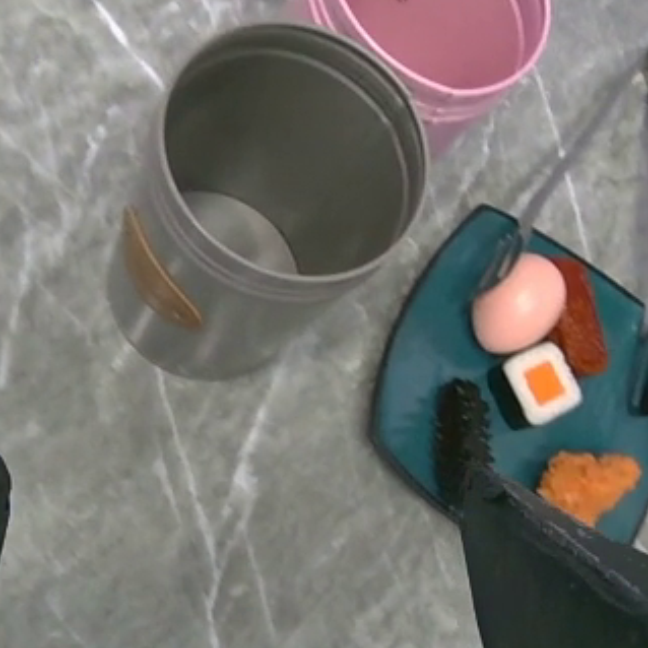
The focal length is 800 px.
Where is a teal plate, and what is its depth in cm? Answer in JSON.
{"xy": [431, 352], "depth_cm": 44.7}
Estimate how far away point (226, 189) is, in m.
0.415
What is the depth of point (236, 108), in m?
0.340
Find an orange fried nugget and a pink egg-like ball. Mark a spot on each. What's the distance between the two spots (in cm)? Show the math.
Orange fried nugget: pixel (584, 484), depth ~ 43.3 cm
Pink egg-like ball: pixel (516, 311), depth ~ 43.5 cm
Offset across the image ~ 10.1 cm
Depth offset = 43.5 - 43.3 = 0.2 cm
Total distance = sqrt(offset across the image**2 + depth offset**2) = sqrt(10.1**2 + 0.2**2) = 10.1 cm
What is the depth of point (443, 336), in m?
0.451
